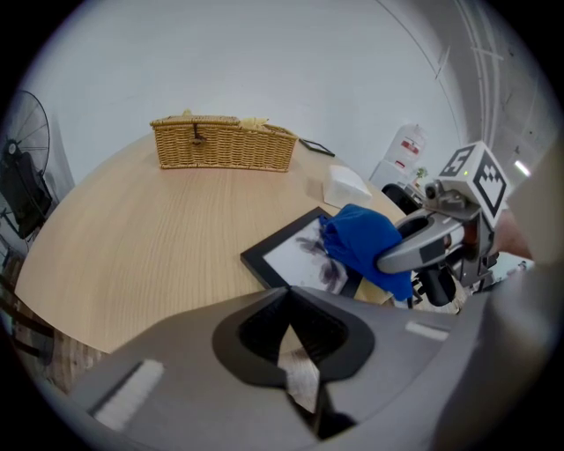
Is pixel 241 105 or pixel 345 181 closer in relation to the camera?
pixel 345 181

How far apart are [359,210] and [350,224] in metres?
0.029

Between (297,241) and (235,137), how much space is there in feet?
0.761

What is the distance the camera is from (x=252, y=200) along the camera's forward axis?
0.209m

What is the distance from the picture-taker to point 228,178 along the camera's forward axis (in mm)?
238

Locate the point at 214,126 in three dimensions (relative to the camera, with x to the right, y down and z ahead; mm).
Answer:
(-129, -182, 195)

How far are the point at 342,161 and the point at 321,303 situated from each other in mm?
739

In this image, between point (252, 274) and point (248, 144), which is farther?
point (248, 144)

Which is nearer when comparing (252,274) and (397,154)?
(252,274)

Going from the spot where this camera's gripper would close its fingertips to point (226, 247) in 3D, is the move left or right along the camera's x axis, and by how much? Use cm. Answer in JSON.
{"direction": "left", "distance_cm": 7.2}

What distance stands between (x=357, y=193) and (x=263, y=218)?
179mm

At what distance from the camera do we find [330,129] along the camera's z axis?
0.862m

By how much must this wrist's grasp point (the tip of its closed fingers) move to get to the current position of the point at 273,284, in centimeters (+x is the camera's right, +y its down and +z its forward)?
(-1.8, 0.1, 0.4)

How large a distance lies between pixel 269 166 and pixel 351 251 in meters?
0.254

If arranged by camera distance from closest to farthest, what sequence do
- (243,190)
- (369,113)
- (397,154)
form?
(243,190) → (369,113) → (397,154)

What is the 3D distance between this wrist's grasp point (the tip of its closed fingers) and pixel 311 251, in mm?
55

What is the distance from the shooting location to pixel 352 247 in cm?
13.6

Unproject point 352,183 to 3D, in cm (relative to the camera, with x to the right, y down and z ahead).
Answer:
(13.1, -7.9, 23.3)

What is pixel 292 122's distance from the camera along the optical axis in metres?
0.780

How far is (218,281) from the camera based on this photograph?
0.112m

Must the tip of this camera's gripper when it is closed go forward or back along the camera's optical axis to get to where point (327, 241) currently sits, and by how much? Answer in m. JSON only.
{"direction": "forward", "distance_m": 0.053}

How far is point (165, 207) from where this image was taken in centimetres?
15.1

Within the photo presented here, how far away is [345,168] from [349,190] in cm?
9.2

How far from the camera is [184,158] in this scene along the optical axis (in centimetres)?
21.8

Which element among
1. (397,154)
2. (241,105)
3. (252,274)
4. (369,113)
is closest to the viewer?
(252,274)

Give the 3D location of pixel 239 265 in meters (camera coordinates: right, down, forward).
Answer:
(-0.047, 0.042, 0.130)

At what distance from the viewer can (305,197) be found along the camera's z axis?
0.840 ft
